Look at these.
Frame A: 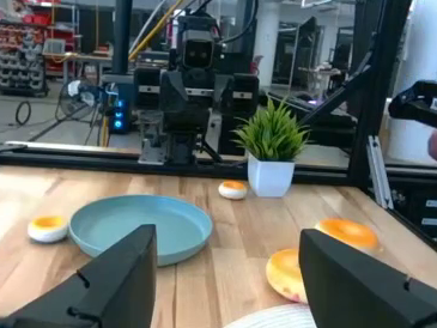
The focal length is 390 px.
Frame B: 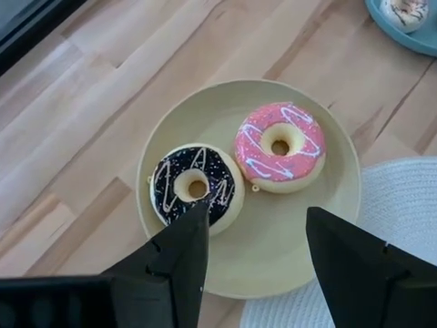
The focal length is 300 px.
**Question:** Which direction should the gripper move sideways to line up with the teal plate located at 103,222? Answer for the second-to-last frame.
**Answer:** Left

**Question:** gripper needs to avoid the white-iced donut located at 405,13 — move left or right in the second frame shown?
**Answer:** Left

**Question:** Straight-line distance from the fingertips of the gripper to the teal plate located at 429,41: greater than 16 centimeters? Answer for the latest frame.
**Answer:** Yes

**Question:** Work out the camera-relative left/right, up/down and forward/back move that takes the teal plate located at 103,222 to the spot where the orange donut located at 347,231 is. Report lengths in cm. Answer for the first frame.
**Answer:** 30.7 centimeters to the right, then 0.6 centimeters down, then 4.5 centimeters back

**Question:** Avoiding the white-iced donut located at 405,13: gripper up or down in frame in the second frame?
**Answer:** Down

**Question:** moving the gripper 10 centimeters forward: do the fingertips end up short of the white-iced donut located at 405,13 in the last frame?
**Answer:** Yes

